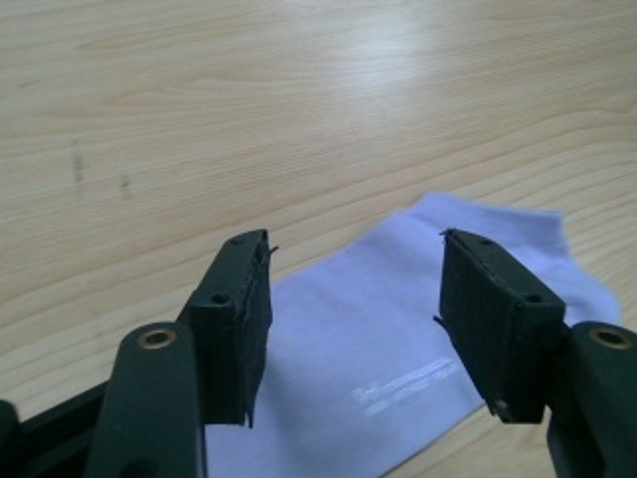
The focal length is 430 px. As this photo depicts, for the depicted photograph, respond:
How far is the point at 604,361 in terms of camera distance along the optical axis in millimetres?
62

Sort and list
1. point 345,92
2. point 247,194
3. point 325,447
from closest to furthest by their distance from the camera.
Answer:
point 325,447
point 247,194
point 345,92

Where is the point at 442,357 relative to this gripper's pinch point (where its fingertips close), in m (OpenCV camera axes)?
(0.040, 0.038, 0.053)

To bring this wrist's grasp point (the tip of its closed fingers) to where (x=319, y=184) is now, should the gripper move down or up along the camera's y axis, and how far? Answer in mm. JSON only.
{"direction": "up", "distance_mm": 35}

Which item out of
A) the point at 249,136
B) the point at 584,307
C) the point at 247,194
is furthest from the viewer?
the point at 249,136

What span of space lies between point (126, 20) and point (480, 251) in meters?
0.284

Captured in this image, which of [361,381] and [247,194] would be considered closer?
[361,381]

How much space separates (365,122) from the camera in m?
0.239

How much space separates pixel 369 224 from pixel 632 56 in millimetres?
234

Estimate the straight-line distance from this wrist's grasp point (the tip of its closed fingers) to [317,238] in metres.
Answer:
0.083

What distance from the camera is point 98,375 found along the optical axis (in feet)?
0.517

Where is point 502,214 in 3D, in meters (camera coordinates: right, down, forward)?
(0.082, -0.011, 0.192)

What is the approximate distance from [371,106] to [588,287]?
5.60 inches

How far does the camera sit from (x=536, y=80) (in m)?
0.268

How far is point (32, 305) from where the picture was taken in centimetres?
17.0

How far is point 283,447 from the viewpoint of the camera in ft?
0.473

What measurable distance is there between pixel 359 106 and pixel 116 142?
132 mm

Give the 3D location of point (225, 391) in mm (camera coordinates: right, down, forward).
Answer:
(-16, 27, 76)

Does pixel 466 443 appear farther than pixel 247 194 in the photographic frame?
No

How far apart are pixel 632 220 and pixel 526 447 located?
13.0 centimetres

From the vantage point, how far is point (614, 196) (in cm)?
22.1

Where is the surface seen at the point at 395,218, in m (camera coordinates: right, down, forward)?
(0.034, -0.009, 0.195)

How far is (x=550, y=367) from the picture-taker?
0.239 ft

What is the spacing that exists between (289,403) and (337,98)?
6.70 inches

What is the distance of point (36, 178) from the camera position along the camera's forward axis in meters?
0.204

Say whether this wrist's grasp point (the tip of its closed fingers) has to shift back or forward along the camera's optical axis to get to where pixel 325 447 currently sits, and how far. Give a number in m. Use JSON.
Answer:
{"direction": "forward", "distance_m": 0.032}

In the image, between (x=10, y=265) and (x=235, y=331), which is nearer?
(x=235, y=331)
